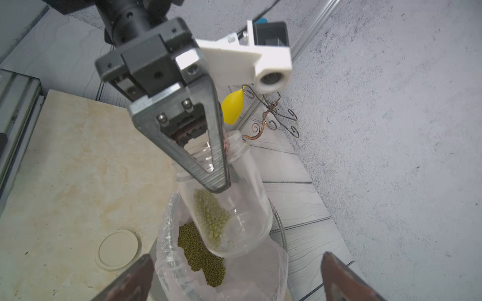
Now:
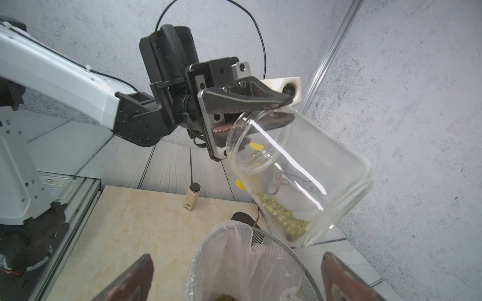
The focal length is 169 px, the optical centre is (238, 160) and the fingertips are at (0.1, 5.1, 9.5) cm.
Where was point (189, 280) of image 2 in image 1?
[166, 224]
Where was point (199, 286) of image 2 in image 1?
[175, 227]
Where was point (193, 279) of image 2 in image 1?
[170, 223]
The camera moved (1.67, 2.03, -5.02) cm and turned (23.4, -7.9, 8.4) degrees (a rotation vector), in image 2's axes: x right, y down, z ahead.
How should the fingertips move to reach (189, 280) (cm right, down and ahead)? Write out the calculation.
Match in image 1: (166, 224)
Lens distortion: small
Corrected for the turn = (166, 224) rotated by (-23.4, 7.9, -8.4) degrees = (193, 329)
Parallax in y = 329 - 280 = 49 px
Pixels from centre = 329 - 160 = 169 px
Depth = (focal length * move down - pixels from centre * move ahead) / parallax = (169 * 2.03 - 169 * (-5.02)) / 49 = (343.07 - (-848.38)) / 49 = 1191.45 / 49 = 24.3 cm
Right of the camera: about -7.0 cm
Down from the camera: about 16.2 cm
From the fingertips = (right, down, depth) - fingertips = (-7.0, 16.2, 24.3) - (0.1, 5.1, 9.5) = (-7.1, 11.1, 14.8) cm
Is that point where the fingertips would close? no
